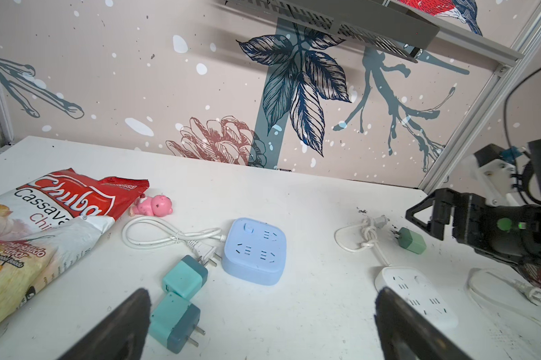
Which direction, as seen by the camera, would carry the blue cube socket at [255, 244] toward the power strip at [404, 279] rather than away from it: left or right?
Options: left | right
right

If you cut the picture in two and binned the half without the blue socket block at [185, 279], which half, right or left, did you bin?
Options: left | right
right

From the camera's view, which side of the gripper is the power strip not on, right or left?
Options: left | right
left

